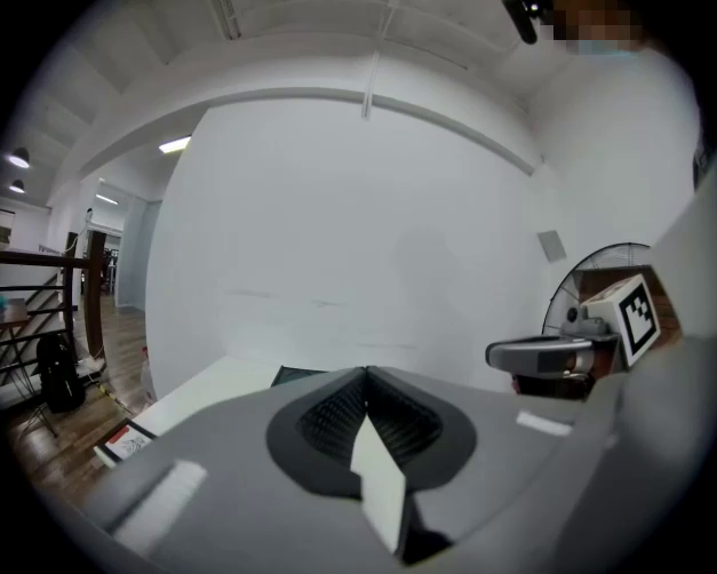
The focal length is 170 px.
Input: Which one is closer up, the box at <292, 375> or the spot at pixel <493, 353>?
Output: spot at pixel <493, 353>
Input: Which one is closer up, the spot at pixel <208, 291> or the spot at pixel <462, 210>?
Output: spot at pixel <208, 291>
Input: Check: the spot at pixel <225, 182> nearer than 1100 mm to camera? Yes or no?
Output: Yes
